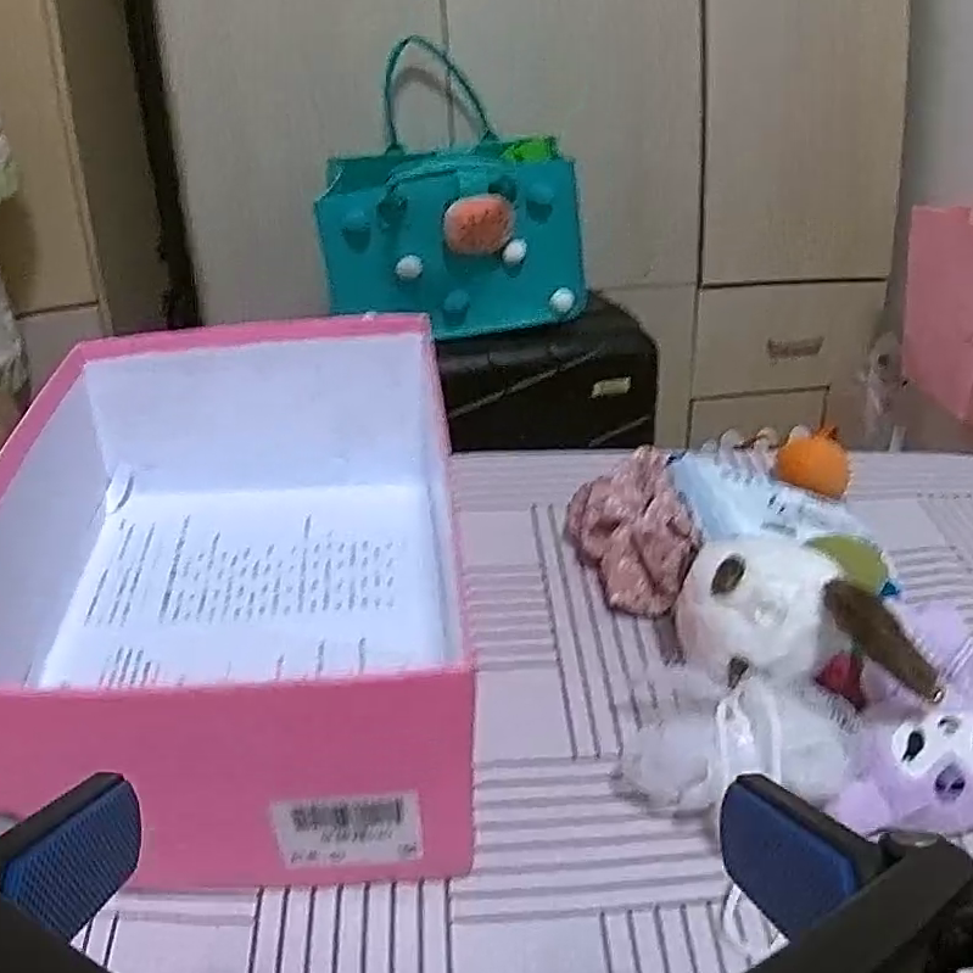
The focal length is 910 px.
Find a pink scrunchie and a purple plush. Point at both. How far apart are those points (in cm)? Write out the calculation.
Pink scrunchie: pixel (624, 532), depth ≈ 44.4 cm
Purple plush: pixel (946, 770), depth ≈ 31.1 cm
Difference across the image ≈ 14.5 cm
Depth difference = 44.4 − 31.1 = 13.3 cm
Distance = √(difference across the image² + depth difference²) = √(14.5² + 13.3²) = 19.7 cm
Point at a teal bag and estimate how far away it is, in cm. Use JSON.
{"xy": [453, 228], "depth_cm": 94.2}
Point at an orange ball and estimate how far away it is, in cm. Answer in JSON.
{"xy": [812, 459], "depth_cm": 50.6}
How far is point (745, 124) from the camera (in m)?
1.108
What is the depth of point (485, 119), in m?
1.048
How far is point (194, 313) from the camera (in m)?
1.220
